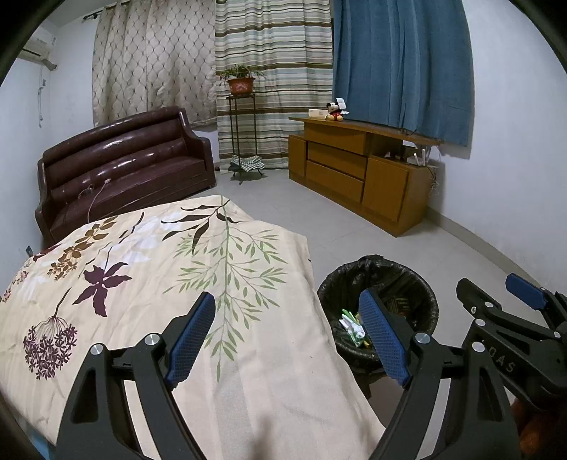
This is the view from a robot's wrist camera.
Of the spot at column 205, row 84 and the flowered bedspread at column 141, row 268, the one in front from the camera's view is the flowered bedspread at column 141, row 268.
Of the bin at column 400, row 279 and the spot at column 419, row 103, the one in front from the camera's view is the bin at column 400, row 279.
Of the spot at column 327, row 144 and the spot at column 188, row 320, the one in front from the camera's view is the spot at column 188, row 320.
